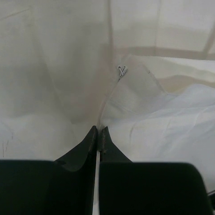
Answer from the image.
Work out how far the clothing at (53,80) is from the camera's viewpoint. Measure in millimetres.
150 millimetres
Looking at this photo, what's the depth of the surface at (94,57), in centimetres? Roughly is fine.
15 centimetres
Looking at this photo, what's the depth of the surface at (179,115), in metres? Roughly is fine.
0.23 metres
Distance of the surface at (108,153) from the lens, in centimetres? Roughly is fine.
9 centimetres
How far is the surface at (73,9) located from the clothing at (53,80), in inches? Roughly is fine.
2 inches
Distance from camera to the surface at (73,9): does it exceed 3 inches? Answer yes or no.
yes
